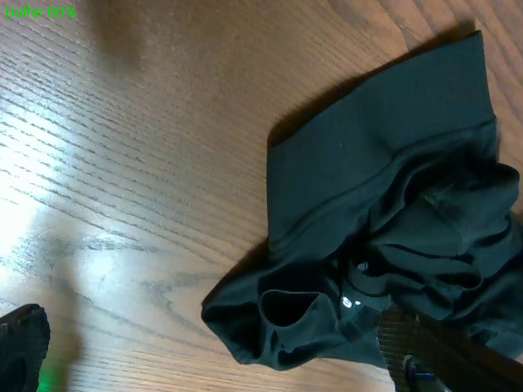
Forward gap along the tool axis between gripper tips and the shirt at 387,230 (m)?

~0.159 m

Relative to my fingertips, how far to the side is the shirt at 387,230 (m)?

0.132 m to the right

